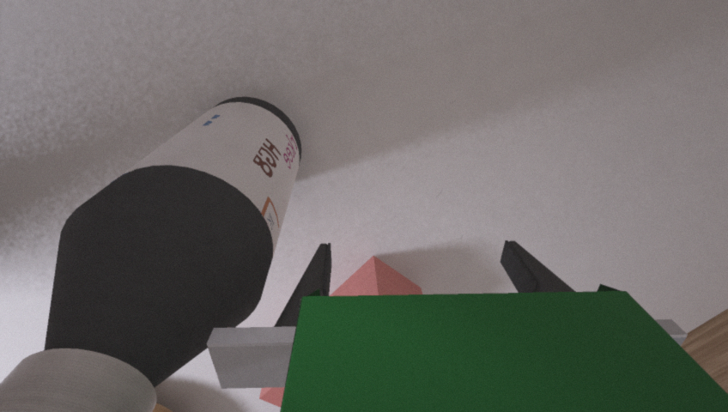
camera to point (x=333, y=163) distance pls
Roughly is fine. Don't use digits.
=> twenty-three centimetres
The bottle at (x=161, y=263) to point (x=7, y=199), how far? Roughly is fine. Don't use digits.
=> twenty-four centimetres
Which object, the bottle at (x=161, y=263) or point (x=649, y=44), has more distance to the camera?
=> point (x=649, y=44)
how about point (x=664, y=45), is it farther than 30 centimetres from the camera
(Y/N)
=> N
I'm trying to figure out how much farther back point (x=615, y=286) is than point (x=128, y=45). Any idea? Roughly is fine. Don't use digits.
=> eleven centimetres
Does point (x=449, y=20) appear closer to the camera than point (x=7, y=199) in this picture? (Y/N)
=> Y
